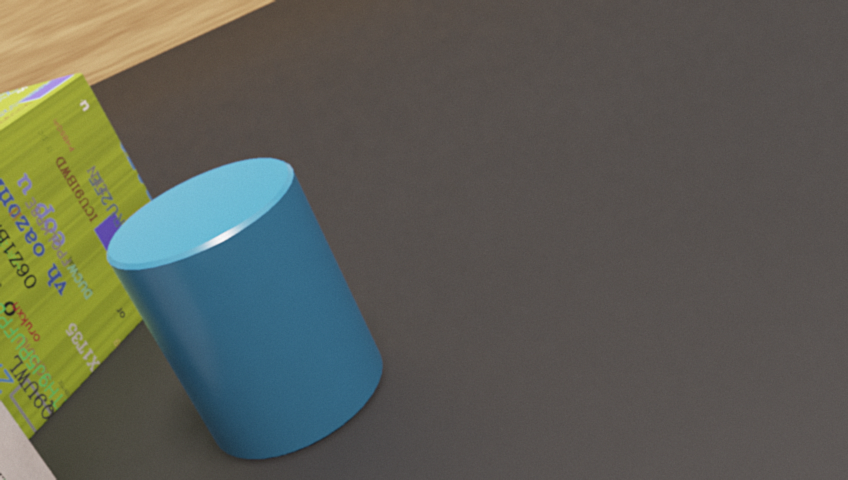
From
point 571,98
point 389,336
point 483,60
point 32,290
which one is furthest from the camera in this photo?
point 483,60

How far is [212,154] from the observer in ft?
1.857

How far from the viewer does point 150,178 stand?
56.9 centimetres

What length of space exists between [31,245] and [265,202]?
0.138m

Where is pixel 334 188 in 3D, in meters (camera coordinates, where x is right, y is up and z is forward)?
(-0.041, 0.023, 0.456)

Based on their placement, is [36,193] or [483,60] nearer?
[36,193]

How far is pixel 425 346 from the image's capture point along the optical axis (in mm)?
315

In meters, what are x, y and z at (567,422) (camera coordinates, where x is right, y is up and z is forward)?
(0.037, -0.047, 0.260)

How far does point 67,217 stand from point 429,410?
0.577 ft

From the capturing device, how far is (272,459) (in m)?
0.293

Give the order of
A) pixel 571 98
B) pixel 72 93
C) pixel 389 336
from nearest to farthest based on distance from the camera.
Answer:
pixel 389 336
pixel 72 93
pixel 571 98

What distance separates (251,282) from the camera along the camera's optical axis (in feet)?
0.879

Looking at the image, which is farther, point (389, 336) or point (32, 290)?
point (32, 290)

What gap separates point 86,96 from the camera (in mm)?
394

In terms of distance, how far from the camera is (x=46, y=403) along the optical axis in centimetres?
36.4

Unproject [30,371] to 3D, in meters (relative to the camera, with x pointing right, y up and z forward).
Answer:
(-0.141, -0.047, 0.359)

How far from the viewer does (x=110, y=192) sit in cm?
40.0

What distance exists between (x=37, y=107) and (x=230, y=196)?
0.431ft

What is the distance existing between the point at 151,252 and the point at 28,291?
4.60 inches

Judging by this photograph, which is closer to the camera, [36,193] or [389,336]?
[389,336]

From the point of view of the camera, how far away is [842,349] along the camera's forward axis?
0.807 ft

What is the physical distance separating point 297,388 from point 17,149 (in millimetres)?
157

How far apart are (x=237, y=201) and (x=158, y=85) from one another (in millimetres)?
519
